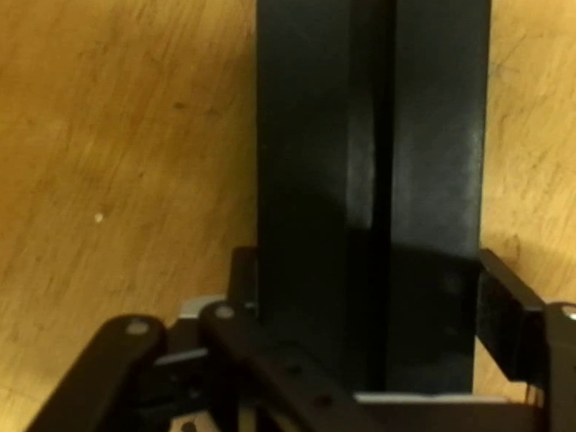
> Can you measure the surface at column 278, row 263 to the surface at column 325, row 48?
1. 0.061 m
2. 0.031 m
1
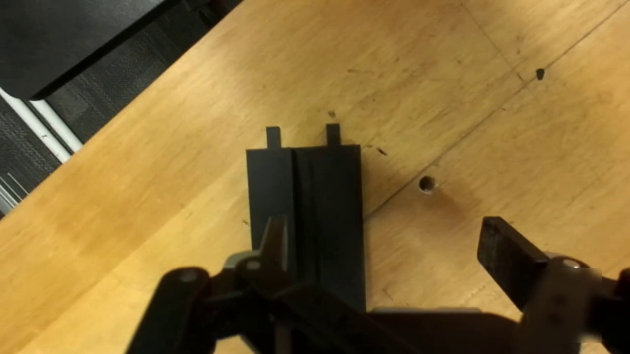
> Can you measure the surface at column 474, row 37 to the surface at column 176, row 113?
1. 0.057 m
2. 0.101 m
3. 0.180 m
3
